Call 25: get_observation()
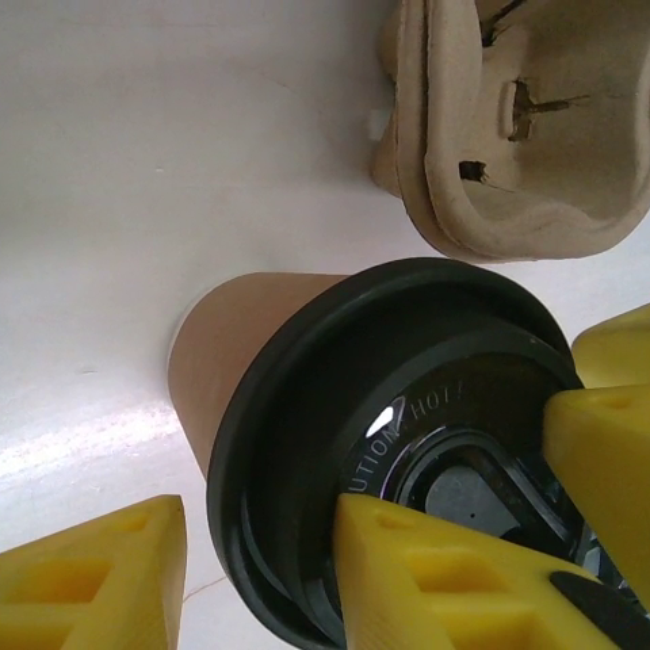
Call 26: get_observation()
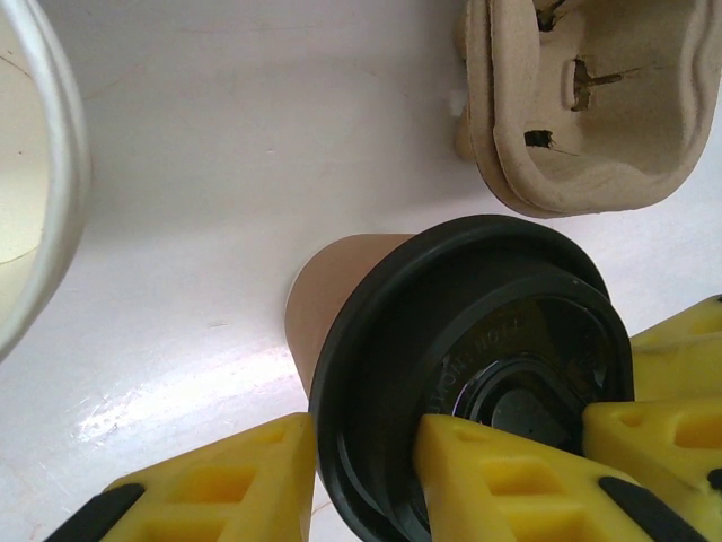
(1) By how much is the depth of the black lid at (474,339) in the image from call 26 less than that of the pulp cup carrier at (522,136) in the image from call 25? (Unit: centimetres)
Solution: 11.4
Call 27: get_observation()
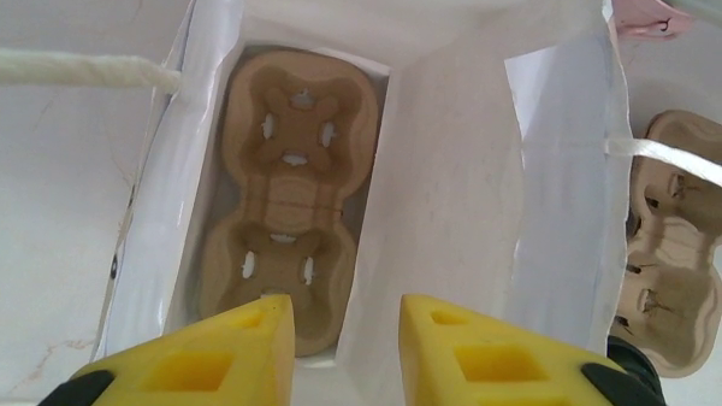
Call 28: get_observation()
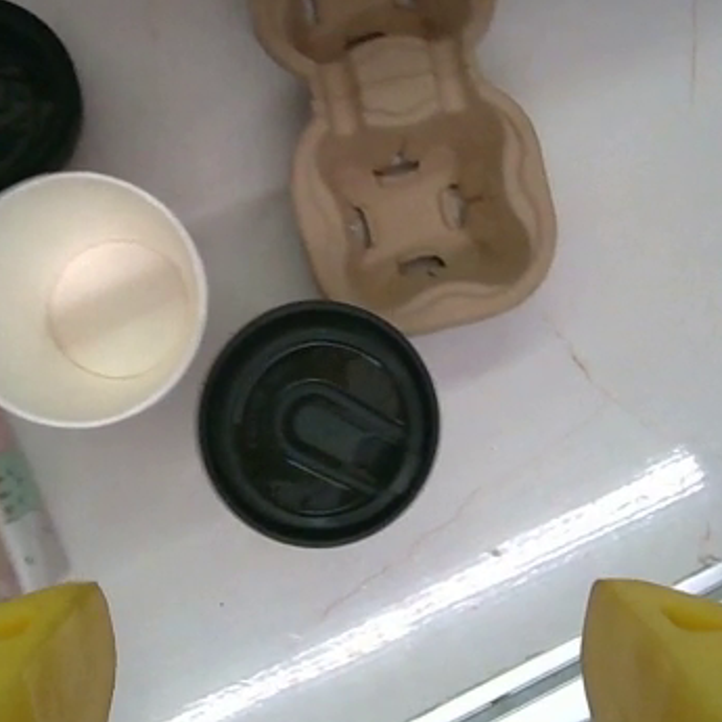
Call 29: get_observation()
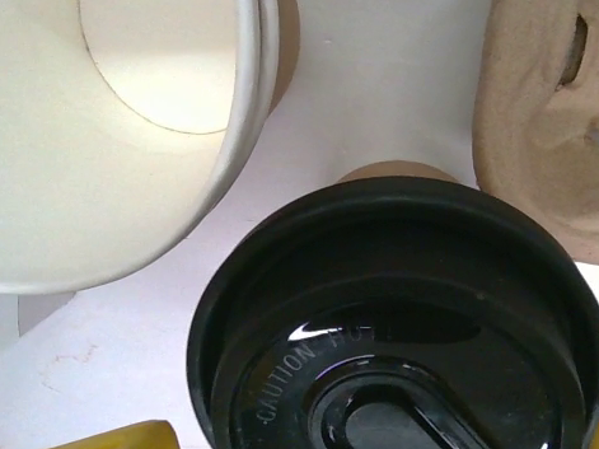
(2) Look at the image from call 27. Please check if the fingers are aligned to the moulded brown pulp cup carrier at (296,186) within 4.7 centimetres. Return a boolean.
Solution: false
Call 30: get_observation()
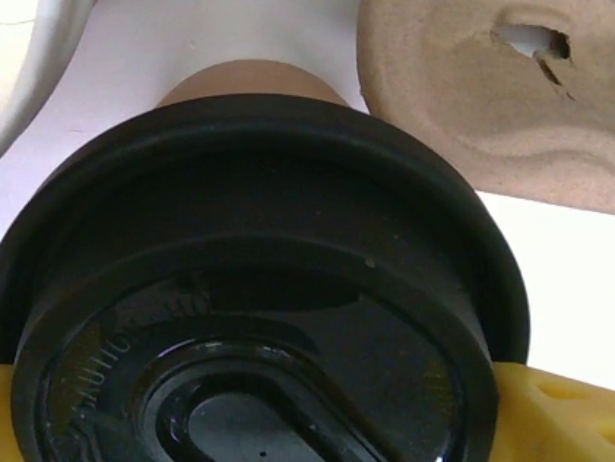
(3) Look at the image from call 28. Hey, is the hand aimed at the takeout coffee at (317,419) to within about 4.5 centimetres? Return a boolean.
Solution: false
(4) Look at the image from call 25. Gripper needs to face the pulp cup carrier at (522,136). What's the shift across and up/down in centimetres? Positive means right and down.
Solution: [10.1, -4.9]
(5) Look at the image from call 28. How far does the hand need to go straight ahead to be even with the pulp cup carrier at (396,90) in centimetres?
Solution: 28.3
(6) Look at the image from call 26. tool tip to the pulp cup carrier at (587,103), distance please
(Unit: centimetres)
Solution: 17.8
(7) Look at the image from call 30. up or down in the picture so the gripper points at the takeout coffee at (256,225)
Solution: up
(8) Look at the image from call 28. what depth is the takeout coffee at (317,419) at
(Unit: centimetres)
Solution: 28.4
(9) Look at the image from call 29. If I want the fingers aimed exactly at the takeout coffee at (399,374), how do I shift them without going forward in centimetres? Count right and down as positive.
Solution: [0.3, -1.7]
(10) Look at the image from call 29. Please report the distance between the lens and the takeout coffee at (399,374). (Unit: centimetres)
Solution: 8.6
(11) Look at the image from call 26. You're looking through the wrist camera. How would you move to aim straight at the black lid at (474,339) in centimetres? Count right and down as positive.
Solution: [2.1, -2.1]
